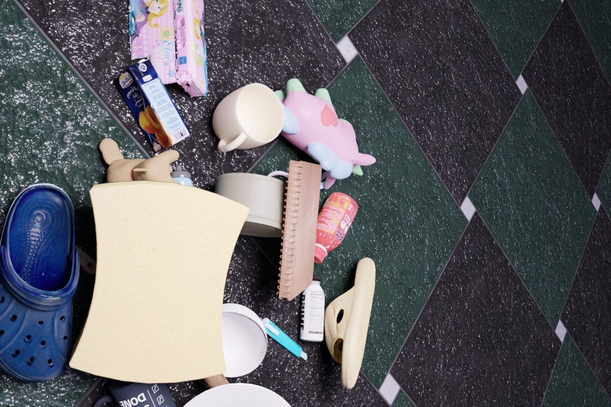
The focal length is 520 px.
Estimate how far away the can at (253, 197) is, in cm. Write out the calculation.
Opposite edges: (215, 190), (284, 190)
Real size ≈ 11.0 cm
Apparent size = 284 - 215 = 69 px
Distance from the camera = focal length · real size / apparent size = 520 · 11.0 / 69 = 82.9 cm
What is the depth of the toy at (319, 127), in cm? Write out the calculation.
Opposite edges: (289, 79), (355, 173)
Real size ≈ 20.7 cm
Apparent size = √((355 - 289)² + (173 - 79)²) = 115 px
Distance from the camera = focal length · real size / apparent size = 520 · 20.7 / 115 = 93.6 cm
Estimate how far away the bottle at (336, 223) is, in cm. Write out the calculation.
Opposite edges: (348, 195), (314, 262)
Real size ≈ 14.0 cm
Apparent size = √((348 - 314)² + (262 - 195)²) = 75 px
Distance from the camera = focal length · real size / apparent size = 520 · 14.0 / 75 = 97.1 cm
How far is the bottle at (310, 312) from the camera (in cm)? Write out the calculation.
Opposite edges: (313, 275), (311, 341)
Real size ≈ 11.8 cm
Apparent size = √((313 - 311)² + (341 - 275)²) = 66 px
Distance from the camera = focal length · real size / apparent size = 520 · 11.8 / 66 = 93.0 cm
